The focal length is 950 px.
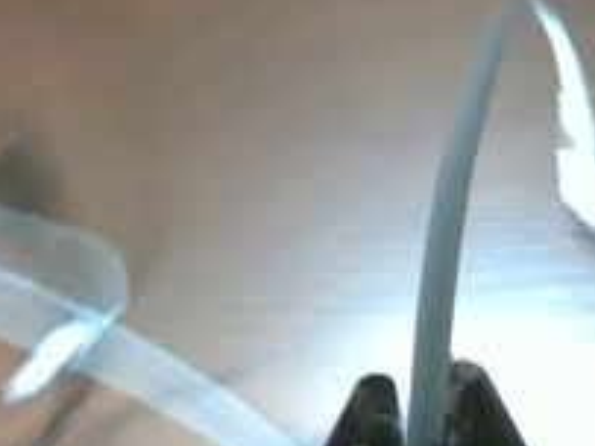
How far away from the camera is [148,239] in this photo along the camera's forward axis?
0.405 meters

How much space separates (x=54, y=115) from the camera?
40.8cm

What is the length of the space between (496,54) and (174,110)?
0.132 m

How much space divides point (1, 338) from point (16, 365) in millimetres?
13

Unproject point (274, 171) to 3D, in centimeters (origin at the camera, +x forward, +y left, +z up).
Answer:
(37.7, 0.8, 2.1)

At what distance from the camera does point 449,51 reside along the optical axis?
1.114ft

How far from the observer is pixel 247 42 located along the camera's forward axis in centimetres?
36.8

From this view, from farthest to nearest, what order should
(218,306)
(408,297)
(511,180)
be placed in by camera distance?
(218,306) > (408,297) > (511,180)

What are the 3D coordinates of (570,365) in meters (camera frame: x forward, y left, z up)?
(0.351, -0.101, -0.052)

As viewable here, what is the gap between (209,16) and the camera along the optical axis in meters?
0.371

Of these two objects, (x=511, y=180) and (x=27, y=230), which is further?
(x=27, y=230)

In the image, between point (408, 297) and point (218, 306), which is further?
point (218, 306)

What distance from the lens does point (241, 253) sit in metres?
0.391

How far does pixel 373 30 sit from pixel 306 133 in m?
0.048

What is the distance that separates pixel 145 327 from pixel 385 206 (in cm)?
12.1

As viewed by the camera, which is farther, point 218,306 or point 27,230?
point 27,230

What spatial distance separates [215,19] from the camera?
37.0cm

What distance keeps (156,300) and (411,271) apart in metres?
0.112

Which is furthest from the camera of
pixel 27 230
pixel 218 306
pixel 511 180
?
pixel 27 230

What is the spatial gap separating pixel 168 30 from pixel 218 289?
10.6 cm

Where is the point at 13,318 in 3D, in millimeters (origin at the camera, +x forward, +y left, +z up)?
(440, 123, -40)

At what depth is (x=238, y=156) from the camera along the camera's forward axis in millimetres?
381

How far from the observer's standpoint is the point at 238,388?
407 mm
